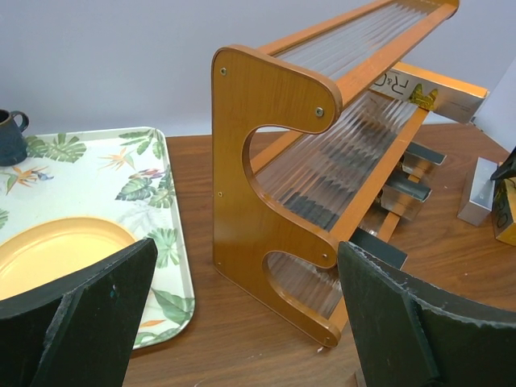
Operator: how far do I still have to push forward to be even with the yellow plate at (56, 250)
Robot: 15.0 cm
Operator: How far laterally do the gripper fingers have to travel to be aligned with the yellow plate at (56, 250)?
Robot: 27.3 cm left
